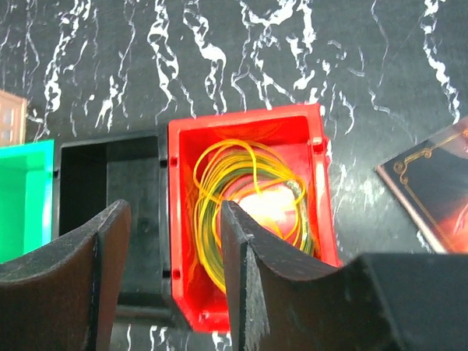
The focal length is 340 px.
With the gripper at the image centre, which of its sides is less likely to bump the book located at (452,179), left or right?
Left
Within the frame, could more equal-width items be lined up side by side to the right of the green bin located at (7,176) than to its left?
Yes
